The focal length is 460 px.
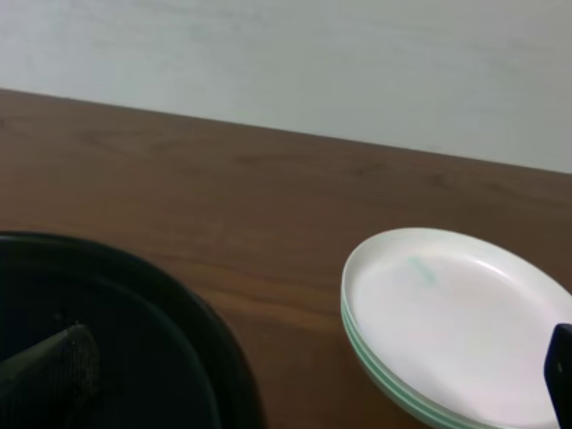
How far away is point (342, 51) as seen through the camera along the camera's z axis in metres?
0.54

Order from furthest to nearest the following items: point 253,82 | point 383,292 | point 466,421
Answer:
1. point 253,82
2. point 383,292
3. point 466,421

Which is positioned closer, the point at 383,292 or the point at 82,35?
the point at 383,292

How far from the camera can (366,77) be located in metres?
0.56

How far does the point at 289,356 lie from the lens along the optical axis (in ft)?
0.99

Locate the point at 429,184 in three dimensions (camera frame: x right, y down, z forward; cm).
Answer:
(16.8, -3.5, 52.0)

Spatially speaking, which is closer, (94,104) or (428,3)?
(428,3)

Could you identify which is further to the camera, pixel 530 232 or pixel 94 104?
pixel 94 104

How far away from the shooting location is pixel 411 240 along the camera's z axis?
0.37 meters

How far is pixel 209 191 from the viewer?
1.536 ft

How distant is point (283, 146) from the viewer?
1.870ft

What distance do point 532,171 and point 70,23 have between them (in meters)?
0.62

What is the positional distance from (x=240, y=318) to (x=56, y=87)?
0.48 meters

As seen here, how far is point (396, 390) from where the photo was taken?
0.852 ft

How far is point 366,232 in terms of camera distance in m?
0.43

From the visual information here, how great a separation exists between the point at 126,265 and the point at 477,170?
1.422ft

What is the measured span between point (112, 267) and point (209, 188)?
15.3 centimetres

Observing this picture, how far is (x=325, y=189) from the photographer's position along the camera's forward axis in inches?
19.34

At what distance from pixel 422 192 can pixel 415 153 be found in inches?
4.12

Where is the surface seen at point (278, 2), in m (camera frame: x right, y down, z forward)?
(-0.008, -0.249, 0.526)

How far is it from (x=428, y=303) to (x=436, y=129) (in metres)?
0.31

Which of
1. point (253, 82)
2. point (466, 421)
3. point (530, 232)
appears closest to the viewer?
point (466, 421)

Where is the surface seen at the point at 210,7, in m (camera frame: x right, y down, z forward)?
(-0.089, -0.248, 0.542)
